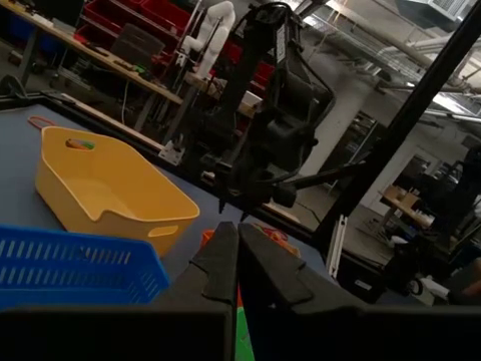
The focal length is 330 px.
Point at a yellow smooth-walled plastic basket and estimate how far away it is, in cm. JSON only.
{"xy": [110, 196], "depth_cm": 50.5}
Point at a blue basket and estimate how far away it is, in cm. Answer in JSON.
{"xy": [39, 265], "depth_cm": 28.8}
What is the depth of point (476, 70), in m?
3.825
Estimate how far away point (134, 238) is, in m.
0.346
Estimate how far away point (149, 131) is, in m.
3.395
